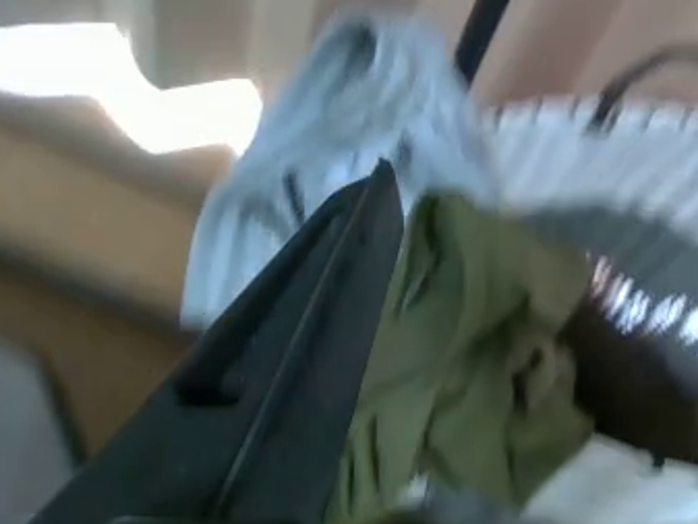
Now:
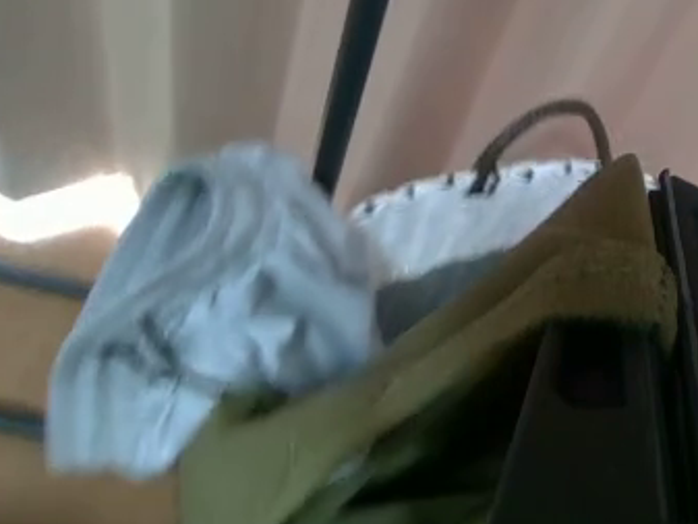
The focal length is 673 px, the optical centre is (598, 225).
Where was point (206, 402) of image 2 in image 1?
hidden
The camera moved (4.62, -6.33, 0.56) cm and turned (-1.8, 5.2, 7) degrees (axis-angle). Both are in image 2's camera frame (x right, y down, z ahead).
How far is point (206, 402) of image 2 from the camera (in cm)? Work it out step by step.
In image 1: hidden, so can't triangulate
Depth by eye ≈ 37.0 cm
